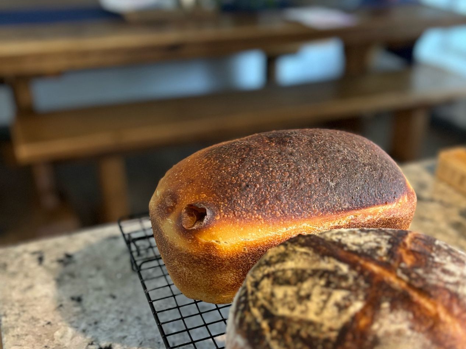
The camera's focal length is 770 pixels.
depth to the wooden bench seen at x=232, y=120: 2322 mm
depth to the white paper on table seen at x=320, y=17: 2480 mm
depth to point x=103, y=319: 1331 mm
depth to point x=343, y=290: 1092 mm
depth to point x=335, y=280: 1100 mm
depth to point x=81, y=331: 1311 mm
